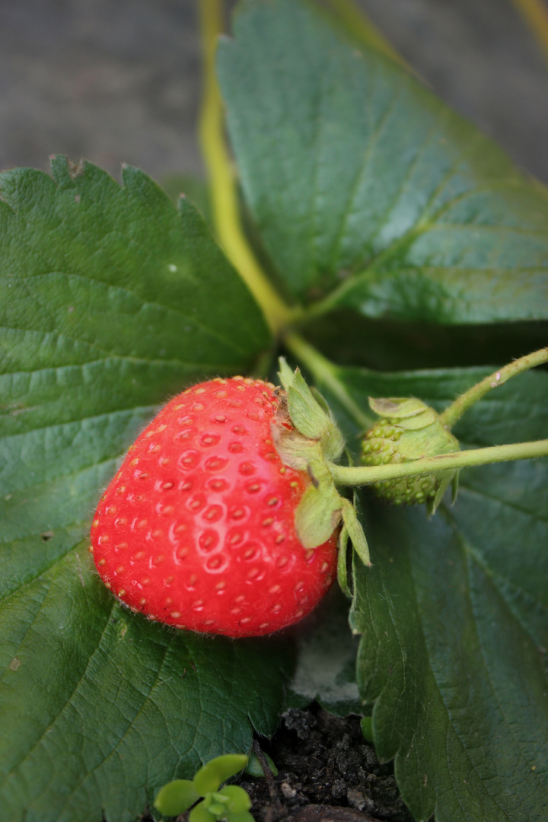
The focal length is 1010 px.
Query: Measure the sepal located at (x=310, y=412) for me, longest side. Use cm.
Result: ~1.5 cm.
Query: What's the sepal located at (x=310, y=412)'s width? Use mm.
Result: ~5 mm.
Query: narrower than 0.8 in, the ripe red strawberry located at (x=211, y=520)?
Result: No.
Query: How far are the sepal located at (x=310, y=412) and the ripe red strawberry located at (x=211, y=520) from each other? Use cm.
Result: ~1.9 cm.
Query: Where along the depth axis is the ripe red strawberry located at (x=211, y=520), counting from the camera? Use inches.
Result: ~5.0 in.
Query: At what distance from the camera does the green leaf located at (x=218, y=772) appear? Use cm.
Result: ~12.5 cm.
